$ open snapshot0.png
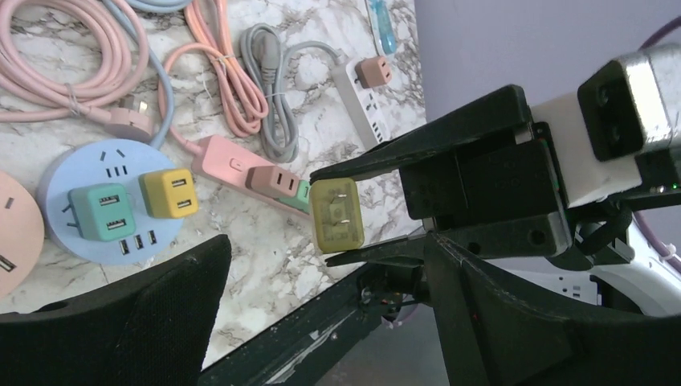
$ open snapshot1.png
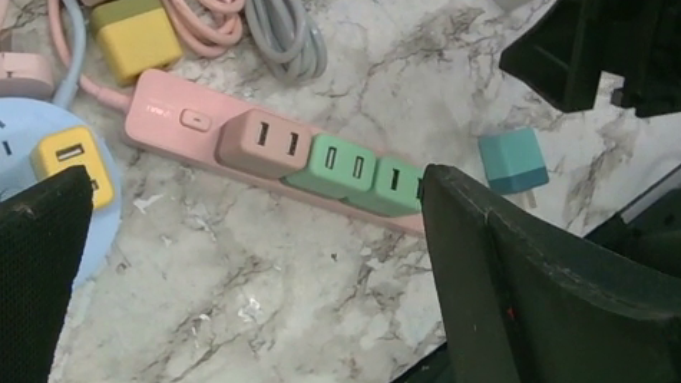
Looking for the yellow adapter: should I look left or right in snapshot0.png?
Left
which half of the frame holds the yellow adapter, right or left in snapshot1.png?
Left
